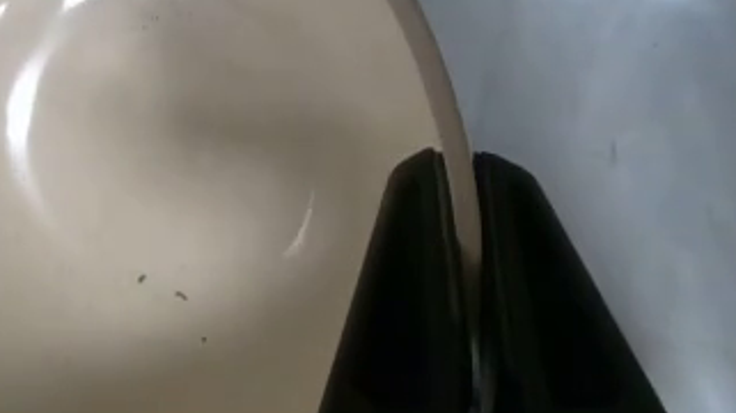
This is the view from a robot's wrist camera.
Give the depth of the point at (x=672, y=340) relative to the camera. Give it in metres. Roughly 0.600 m.
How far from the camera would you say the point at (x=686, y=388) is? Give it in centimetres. I'd estimate 60.1 cm.
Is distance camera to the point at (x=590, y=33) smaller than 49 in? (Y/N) Y
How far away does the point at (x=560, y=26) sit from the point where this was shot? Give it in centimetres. Maybe 59.2 cm.
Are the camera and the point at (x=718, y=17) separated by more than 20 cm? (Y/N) Y
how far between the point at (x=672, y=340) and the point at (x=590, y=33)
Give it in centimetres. 25.8 cm or so.
